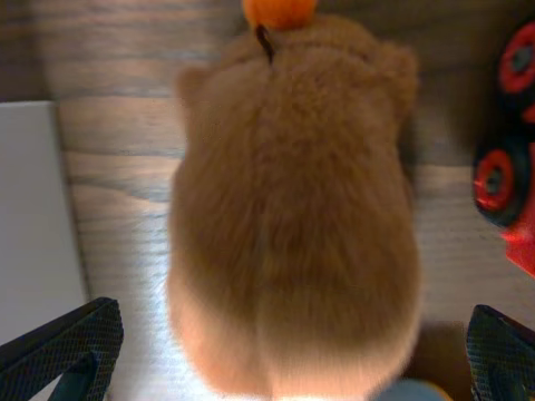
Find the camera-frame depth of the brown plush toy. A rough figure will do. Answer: 3 inches
